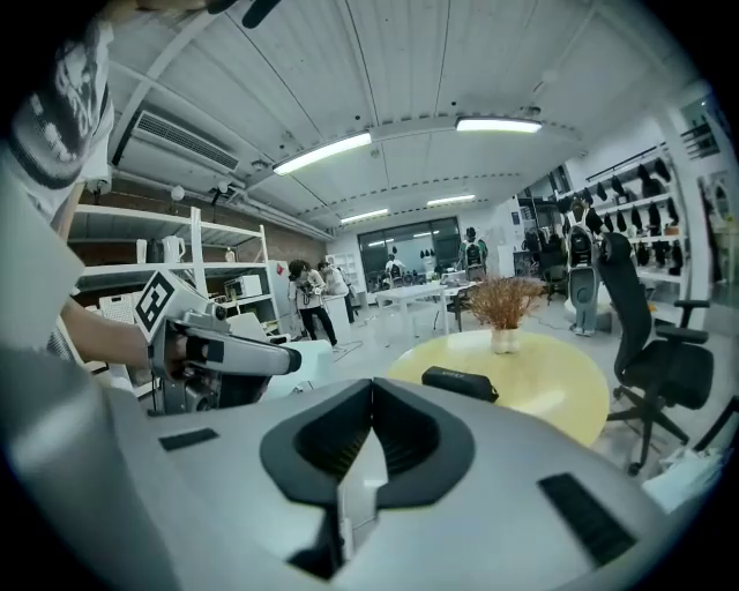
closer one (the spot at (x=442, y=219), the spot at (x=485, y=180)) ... the spot at (x=485, y=180)
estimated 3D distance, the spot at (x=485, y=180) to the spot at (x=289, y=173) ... 4.12 metres
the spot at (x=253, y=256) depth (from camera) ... 2.62 metres
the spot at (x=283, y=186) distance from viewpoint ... 2.60 metres
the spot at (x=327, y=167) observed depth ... 2.43 metres
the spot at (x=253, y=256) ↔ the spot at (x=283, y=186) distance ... 1.34 metres
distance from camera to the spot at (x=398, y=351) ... 2.18 metres
